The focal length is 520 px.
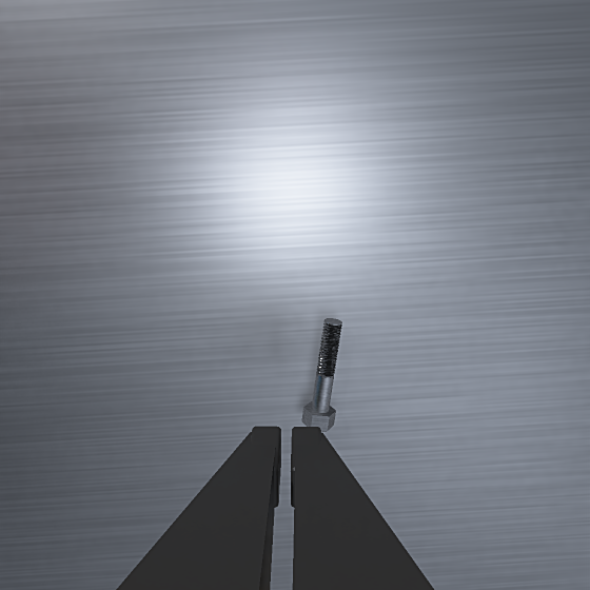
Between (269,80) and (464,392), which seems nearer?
(269,80)

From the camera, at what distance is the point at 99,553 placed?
18.8cm

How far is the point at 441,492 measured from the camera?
18.4 cm

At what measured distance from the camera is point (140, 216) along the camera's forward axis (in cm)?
15.7

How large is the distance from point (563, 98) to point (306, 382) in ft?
0.381

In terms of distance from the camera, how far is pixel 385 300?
0.165m

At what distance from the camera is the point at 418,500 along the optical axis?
7.29 inches

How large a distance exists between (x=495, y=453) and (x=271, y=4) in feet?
0.526

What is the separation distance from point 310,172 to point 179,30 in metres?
0.053

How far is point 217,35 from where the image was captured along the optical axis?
14.4 cm

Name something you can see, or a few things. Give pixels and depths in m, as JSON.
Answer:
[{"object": "bolt", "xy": [325, 378], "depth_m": 0.164}]

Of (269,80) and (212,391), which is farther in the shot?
(212,391)

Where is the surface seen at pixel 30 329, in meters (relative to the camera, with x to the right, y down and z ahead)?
(-0.085, 0.011, 0.165)

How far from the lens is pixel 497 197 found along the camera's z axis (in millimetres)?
157

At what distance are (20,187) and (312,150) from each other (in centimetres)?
8.7

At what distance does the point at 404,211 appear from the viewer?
158 mm

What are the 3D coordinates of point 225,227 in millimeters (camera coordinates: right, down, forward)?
(-21, -21, 158)
